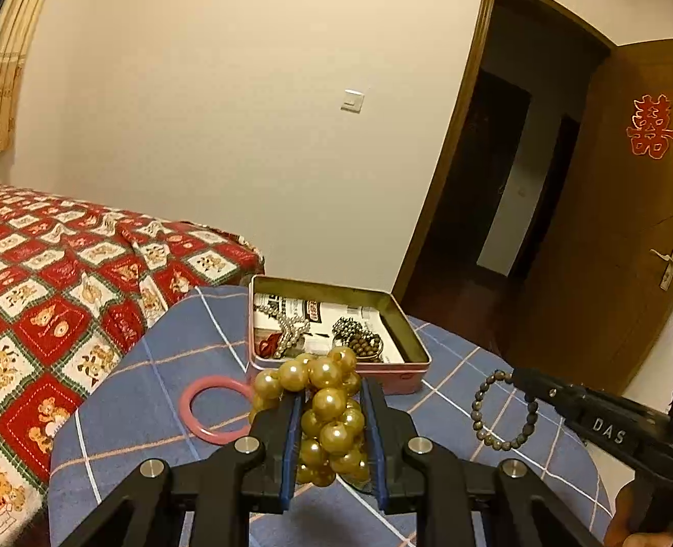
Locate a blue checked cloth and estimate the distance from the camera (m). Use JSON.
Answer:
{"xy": [182, 338], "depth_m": 0.308}

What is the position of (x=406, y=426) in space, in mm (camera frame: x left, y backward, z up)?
(-21, -83, -44)

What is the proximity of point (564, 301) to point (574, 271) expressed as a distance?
155 mm

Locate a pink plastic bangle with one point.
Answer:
(213, 410)

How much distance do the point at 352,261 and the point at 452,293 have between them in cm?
128.7

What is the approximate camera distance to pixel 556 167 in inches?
100.59

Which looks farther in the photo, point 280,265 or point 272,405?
point 280,265

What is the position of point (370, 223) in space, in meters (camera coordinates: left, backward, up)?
(-0.158, -1.455, 0.234)

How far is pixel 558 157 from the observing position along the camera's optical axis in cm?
251.5

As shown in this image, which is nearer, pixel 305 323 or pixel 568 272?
pixel 305 323

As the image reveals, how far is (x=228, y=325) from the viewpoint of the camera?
35.6 cm

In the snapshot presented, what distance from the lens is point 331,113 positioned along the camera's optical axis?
1.28 m

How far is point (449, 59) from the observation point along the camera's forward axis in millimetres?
1120

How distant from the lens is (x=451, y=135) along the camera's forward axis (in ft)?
4.13

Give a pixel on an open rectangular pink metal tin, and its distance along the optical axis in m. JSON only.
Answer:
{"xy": [412, 377], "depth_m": 0.327}

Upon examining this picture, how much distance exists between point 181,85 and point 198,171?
19.21 inches

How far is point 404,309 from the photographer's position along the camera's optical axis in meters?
1.94

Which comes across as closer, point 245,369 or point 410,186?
point 245,369

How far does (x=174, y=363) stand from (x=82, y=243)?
1.226 ft

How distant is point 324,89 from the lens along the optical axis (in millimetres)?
1245
